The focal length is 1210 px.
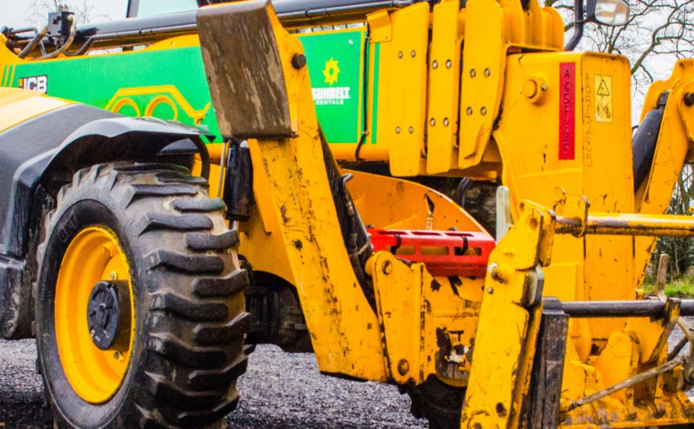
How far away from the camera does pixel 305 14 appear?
5.46 metres

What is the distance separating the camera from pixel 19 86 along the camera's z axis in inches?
269

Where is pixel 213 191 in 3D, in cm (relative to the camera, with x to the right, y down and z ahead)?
(-54, -9, 497)

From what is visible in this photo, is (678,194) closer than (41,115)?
No

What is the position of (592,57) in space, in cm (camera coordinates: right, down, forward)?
(93, -60, 455)

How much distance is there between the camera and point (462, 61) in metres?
4.81

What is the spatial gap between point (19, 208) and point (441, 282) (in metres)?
1.94

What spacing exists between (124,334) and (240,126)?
893mm

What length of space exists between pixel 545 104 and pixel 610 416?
1215 mm

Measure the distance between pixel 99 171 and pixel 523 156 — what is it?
5.40 ft

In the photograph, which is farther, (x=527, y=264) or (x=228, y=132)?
(x=228, y=132)

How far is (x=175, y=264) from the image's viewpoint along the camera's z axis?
4285mm

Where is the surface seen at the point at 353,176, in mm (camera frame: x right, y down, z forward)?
(29, -165, 5203)

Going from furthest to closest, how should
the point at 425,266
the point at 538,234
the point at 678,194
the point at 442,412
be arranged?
1. the point at 678,194
2. the point at 442,412
3. the point at 425,266
4. the point at 538,234

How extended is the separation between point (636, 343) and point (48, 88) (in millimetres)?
3653

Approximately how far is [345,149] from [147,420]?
1.50m

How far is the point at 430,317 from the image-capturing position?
431 centimetres

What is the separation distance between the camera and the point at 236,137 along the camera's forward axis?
4.59 metres

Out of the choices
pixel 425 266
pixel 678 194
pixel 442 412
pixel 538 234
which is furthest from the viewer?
pixel 678 194

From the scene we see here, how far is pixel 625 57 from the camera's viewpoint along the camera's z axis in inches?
185

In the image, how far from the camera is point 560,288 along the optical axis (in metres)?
4.31

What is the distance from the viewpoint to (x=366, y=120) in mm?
5162
